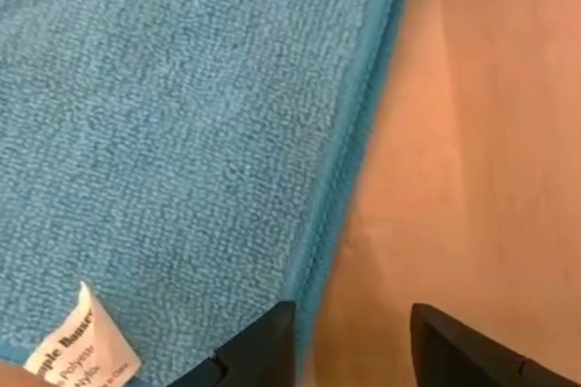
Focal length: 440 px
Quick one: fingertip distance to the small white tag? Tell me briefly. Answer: 6.5 cm, roughly.
